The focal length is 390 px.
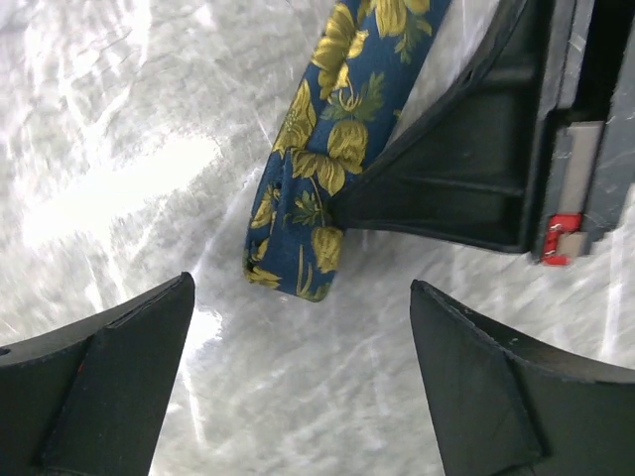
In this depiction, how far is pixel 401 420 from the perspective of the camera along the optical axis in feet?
0.763

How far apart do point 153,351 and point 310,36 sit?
0.509 feet

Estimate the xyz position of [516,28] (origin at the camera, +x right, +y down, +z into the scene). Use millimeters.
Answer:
(61, -64, 116)

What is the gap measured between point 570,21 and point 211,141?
14.5cm

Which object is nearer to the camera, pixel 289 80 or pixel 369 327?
pixel 289 80

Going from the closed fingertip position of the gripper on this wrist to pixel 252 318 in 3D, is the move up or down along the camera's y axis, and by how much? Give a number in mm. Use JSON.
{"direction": "down", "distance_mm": 24}

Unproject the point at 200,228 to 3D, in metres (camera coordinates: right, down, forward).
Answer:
(-0.057, -0.006, 0.193)

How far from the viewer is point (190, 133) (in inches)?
7.26

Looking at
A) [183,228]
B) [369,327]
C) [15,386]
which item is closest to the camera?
[15,386]

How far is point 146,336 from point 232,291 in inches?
3.63

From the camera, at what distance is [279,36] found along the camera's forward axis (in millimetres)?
183

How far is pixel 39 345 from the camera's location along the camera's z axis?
0.082m

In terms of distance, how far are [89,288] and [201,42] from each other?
13.0cm

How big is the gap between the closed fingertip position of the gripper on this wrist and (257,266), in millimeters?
30

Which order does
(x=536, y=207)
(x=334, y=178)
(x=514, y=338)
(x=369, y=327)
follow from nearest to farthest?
1. (x=514, y=338)
2. (x=536, y=207)
3. (x=334, y=178)
4. (x=369, y=327)

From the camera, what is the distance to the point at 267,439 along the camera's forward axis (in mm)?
221

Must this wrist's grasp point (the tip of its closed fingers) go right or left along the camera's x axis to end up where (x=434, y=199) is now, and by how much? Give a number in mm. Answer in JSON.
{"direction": "right", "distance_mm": 53}

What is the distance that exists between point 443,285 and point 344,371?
74mm

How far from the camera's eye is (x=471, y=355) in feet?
0.297

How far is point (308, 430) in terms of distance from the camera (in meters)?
0.224

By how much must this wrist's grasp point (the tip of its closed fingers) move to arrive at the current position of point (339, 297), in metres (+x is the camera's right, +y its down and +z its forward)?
(0.019, 0.014, 0.062)

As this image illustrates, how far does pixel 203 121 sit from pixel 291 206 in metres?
0.063

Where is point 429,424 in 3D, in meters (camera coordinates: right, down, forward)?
(0.069, 0.113, 0.236)

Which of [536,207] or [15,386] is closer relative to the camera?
[15,386]

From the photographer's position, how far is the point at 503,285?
226 mm

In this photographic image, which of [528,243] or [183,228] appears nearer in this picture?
[528,243]

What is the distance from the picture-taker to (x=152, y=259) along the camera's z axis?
193mm
